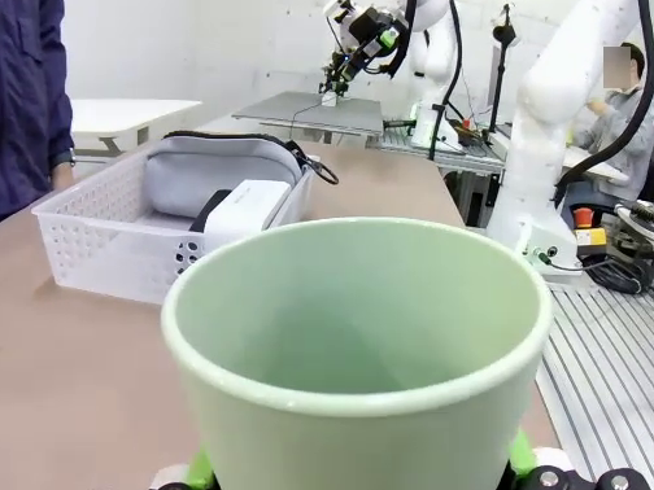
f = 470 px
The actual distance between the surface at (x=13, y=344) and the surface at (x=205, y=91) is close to 3539 millimetres.
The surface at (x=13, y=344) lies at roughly 302 millimetres from the camera.
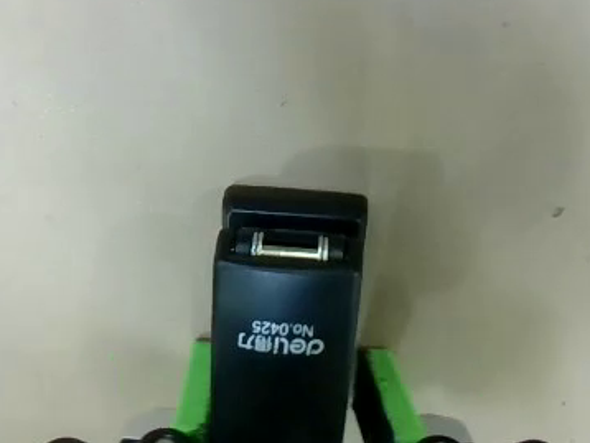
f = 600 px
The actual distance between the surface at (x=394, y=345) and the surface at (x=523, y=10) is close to 86 millimetres.
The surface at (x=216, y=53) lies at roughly 120 millimetres from the camera.
